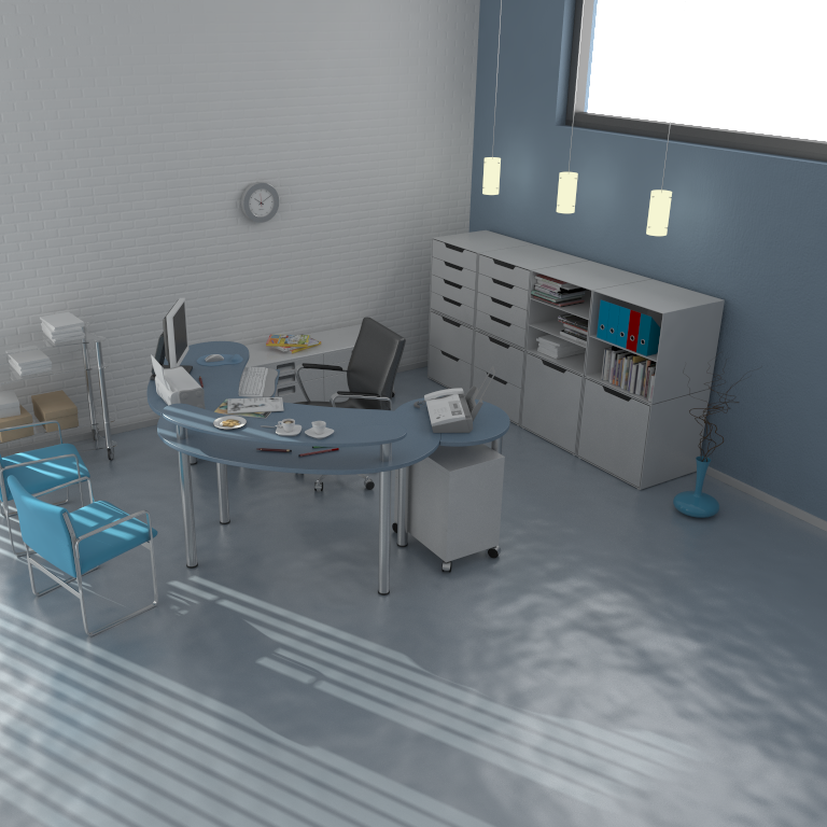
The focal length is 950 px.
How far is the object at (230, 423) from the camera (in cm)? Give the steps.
Opposite edges: (213, 423), (246, 421)
True size: about 16.2 cm
Size in the image = sqrt((246 - 213)^2 + (423 - 421)^2) = 33 px
Distance = focal length * true size / size in the image = 950 * 16.2 / 33 = 466.4 cm
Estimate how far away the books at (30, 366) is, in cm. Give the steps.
Opposite edges: (10, 366), (51, 366)
True size: about 26.0 cm
Size in the image = 51 - 10 = 41 px
Distance = focal length * true size / size in the image = 950 * 26.0 / 41 = 602.4 cm
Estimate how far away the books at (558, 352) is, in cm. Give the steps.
Opposite edges: (537, 350), (584, 350)
True size: about 32.7 cm
Size in the image = 584 - 537 = 47 px
Distance = focal length * true size / size in the image = 950 * 32.7 / 47 = 661.0 cm
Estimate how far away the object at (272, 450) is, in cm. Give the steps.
Opposite edges: (257, 449), (291, 451)
True size: about 16.9 cm
Size in the image = sqrt((291 - 257)^2 + (451 - 449)^2) = 34 px
Distance = focal length * true size / size in the image = 950 * 16.9 / 34 = 472.2 cm
